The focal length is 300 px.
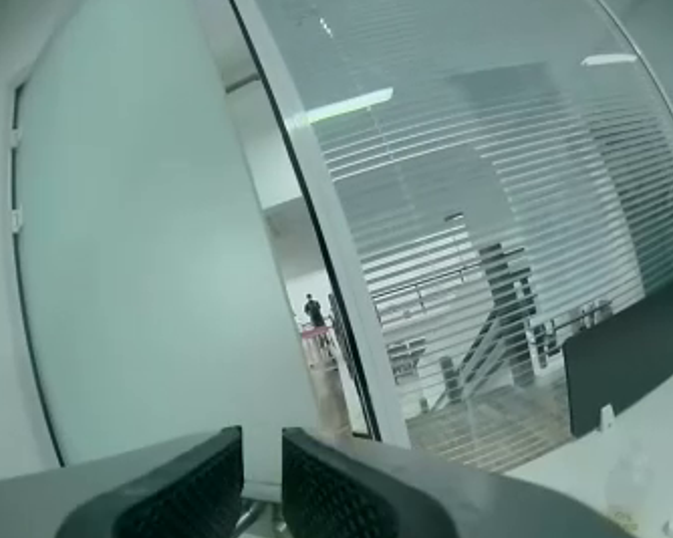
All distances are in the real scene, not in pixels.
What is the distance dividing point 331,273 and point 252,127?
0.40m

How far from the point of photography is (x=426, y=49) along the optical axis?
689mm

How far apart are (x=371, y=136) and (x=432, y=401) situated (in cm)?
58.3

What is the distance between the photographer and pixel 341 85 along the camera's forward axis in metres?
0.67

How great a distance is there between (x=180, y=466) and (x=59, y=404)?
34.29 inches

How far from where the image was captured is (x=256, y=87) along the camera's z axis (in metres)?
0.68

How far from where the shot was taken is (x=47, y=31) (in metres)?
0.62

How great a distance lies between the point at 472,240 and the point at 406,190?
0.18 m

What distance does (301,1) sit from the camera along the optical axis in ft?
2.27

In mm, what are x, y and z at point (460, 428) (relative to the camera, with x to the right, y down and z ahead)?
(280, 338, 619)

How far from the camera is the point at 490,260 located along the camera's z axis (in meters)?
0.65

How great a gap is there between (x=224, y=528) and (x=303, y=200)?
613 mm

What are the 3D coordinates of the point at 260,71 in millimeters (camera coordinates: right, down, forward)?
(-165, -491, 661)

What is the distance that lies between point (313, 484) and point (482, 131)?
0.78 metres

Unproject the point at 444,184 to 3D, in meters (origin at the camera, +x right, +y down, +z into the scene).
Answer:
(0.236, -0.181, 0.657)

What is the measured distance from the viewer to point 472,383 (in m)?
0.63

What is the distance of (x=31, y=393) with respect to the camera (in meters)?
0.51

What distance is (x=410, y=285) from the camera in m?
0.64
